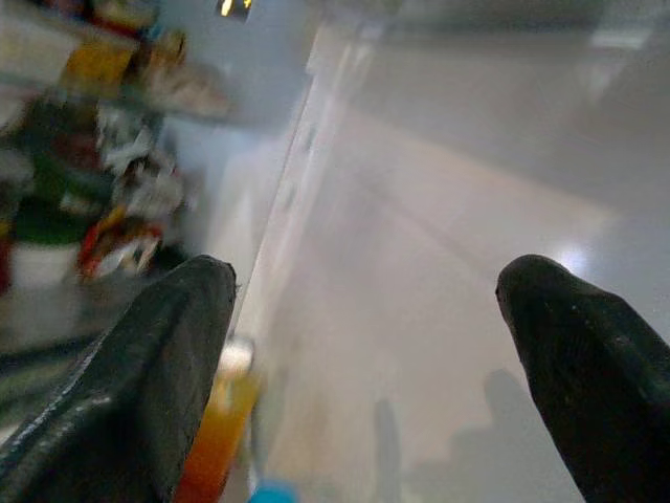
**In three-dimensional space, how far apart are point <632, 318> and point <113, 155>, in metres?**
Around 0.681 meters.

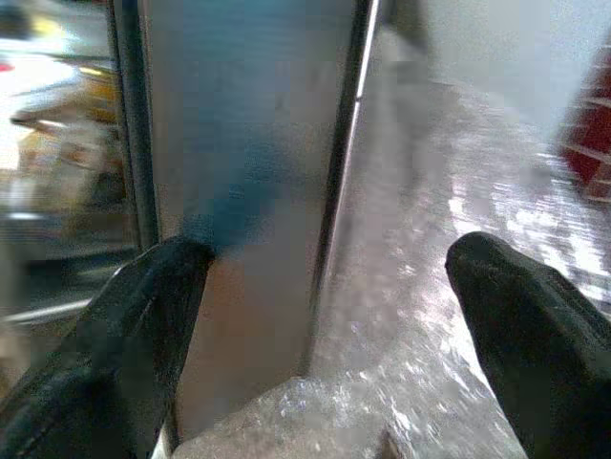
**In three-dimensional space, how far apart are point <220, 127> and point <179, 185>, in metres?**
Around 0.017 meters.

